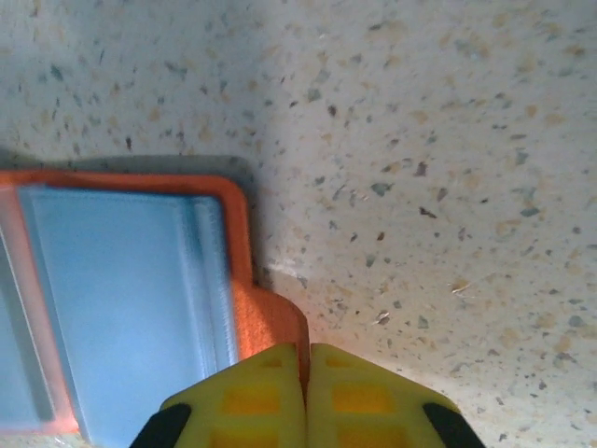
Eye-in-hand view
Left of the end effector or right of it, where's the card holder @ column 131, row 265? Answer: left
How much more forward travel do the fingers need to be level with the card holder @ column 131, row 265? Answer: 0.021 metres
